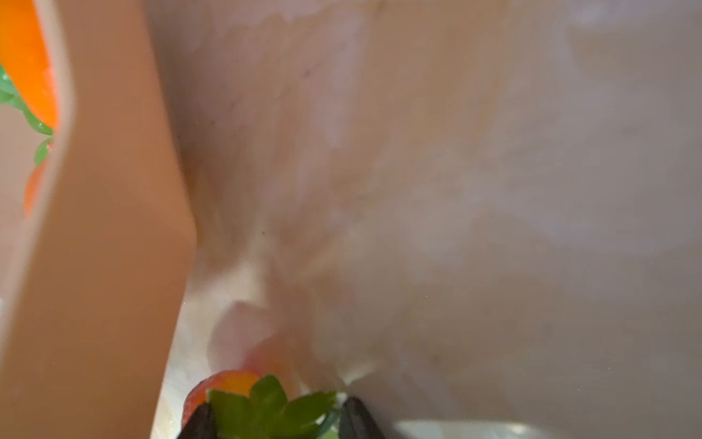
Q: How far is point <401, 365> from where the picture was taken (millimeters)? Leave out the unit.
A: 87
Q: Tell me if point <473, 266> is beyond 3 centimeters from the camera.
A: yes
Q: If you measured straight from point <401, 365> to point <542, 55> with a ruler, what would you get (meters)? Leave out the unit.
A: 0.063
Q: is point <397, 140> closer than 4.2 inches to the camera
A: yes
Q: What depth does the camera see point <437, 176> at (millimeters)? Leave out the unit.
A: 70
